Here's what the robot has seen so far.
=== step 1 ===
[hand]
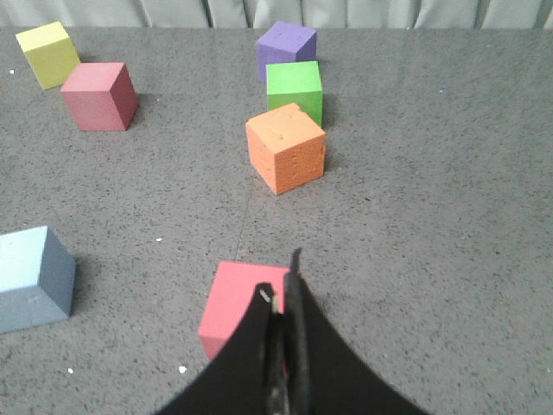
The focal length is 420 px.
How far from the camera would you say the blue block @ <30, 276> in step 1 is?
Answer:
Close to 32.9 cm.
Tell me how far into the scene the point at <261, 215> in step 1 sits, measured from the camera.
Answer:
The camera is 43.2 cm from the point at <261, 215> in step 1.
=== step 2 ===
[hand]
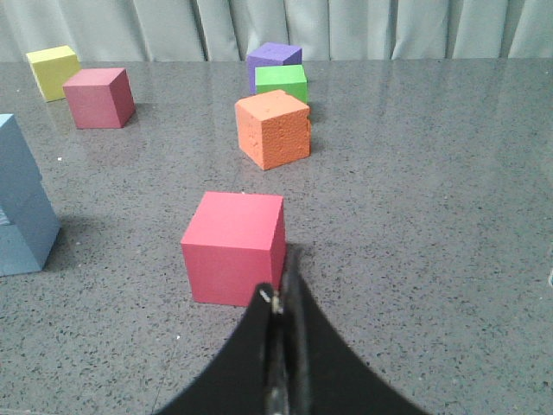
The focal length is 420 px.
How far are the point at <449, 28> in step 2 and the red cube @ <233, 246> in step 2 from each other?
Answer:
Around 60.9 cm.
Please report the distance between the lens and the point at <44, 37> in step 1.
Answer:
Around 58.1 cm.
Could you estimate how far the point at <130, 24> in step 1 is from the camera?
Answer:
71.6 cm or so.
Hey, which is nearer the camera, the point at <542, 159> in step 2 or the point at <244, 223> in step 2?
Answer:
The point at <244, 223> in step 2.
